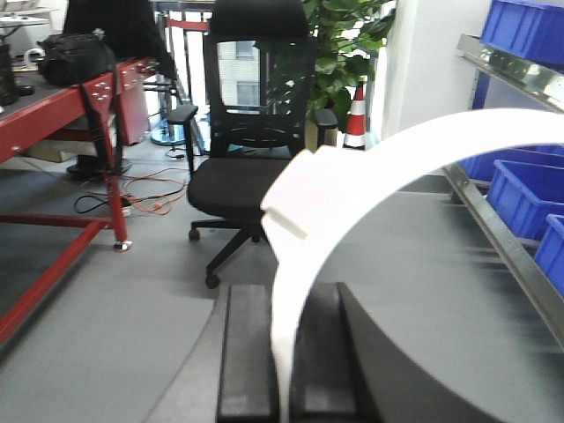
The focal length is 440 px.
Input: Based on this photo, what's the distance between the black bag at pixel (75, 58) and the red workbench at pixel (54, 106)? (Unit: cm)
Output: Looks like 22.5cm.
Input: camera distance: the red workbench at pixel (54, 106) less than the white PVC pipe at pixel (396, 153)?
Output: no
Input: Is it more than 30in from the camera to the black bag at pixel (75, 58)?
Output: yes
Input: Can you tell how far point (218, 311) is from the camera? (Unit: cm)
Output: Estimated at 9.4cm.
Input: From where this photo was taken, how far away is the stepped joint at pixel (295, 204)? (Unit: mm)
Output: That's 103mm.
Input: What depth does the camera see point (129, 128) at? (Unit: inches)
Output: The depth is 74.8in.
